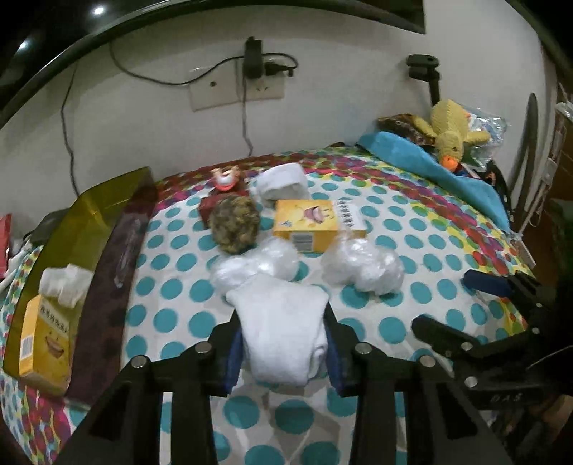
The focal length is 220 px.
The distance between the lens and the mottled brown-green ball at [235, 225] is 19 cm.
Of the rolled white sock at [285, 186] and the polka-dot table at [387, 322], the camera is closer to the polka-dot table.
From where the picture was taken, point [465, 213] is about 26 cm away.
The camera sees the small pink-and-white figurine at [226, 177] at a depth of 26 cm.
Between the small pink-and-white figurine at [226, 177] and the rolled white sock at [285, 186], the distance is 8 cm.
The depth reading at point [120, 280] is 17 cm.
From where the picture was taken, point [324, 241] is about 20 cm away.
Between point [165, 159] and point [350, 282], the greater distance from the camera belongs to point [165, 159].
